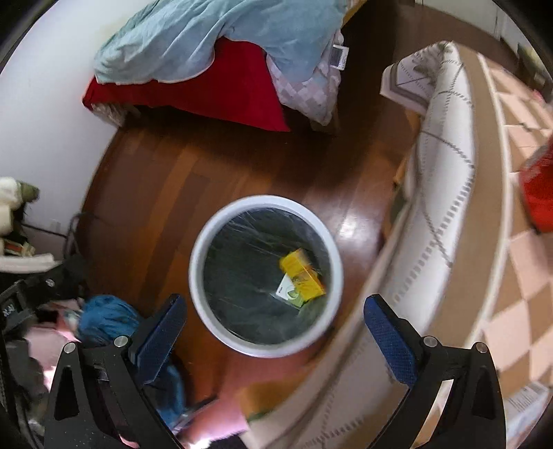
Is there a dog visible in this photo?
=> No, there is not.
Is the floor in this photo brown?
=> Yes, the floor is brown.
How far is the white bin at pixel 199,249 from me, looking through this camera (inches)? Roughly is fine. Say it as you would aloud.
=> Fourteen inches
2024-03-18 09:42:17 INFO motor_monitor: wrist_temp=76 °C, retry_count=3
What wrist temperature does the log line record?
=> 76 °C
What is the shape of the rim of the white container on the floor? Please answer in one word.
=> Round
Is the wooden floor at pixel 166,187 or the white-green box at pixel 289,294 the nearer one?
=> The white-green box
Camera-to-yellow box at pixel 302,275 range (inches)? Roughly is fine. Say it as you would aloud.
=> Seventeen inches
